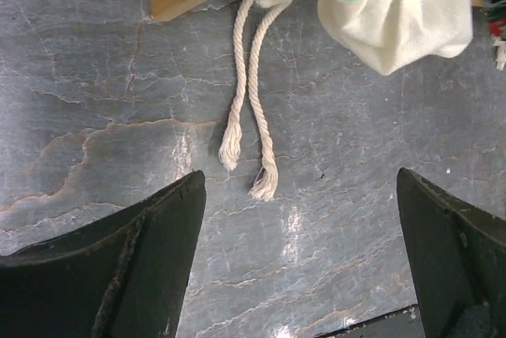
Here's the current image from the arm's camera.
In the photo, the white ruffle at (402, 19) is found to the right of the gripper.
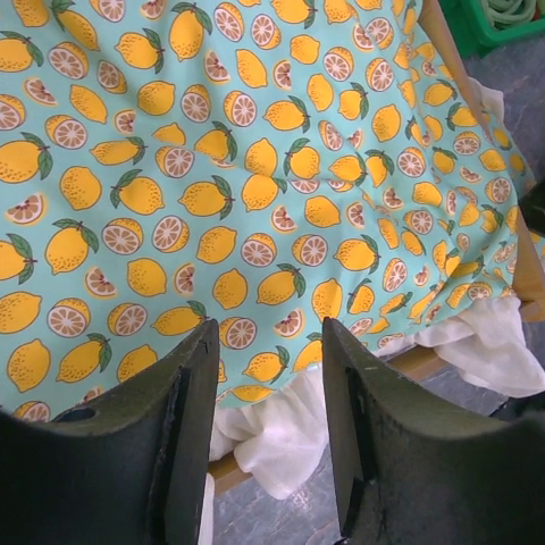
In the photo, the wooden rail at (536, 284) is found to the right of the gripper.
